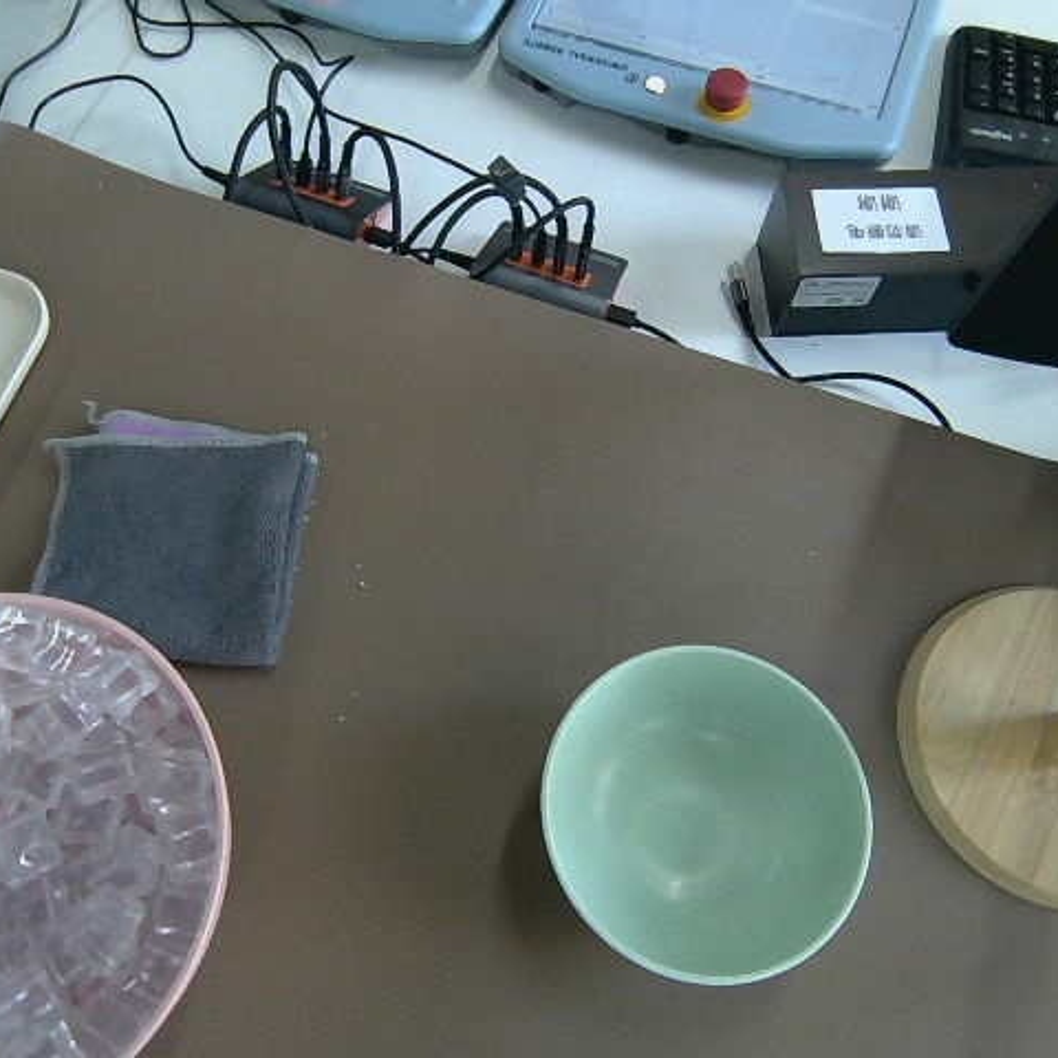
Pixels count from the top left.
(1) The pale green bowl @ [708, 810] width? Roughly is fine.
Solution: ~133 mm
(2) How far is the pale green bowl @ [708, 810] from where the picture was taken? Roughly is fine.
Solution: ~457 mm
